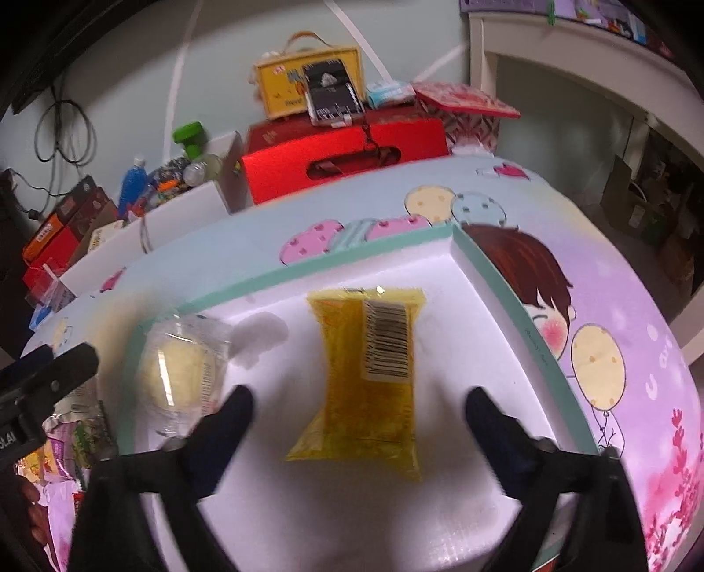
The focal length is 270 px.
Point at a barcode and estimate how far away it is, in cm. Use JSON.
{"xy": [385, 362], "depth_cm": 12.6}
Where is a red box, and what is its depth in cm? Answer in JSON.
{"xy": [291, 155], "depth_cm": 34.8}
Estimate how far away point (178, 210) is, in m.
0.314
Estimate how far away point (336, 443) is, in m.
0.109
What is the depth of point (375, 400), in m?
0.117
